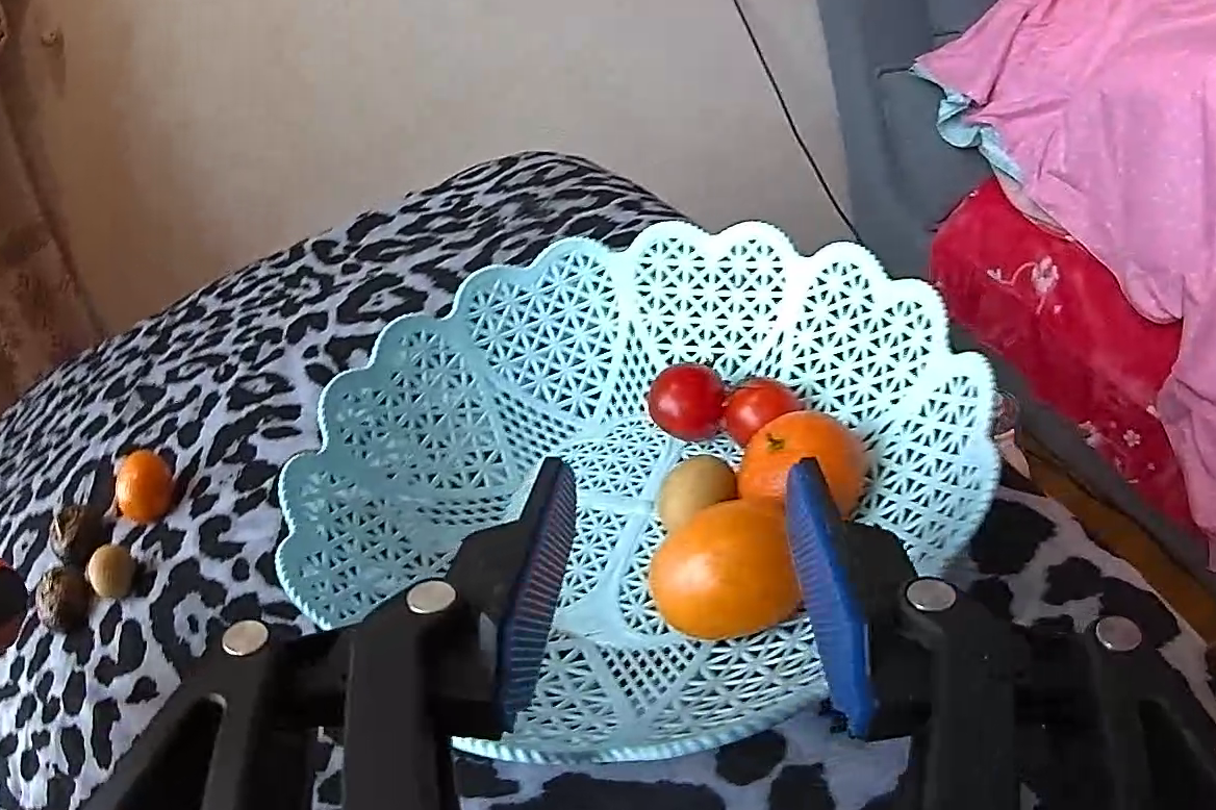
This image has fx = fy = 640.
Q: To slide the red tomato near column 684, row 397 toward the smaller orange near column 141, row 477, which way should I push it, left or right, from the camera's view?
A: left
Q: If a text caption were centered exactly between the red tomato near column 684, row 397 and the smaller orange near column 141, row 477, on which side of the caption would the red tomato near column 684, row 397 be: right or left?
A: right
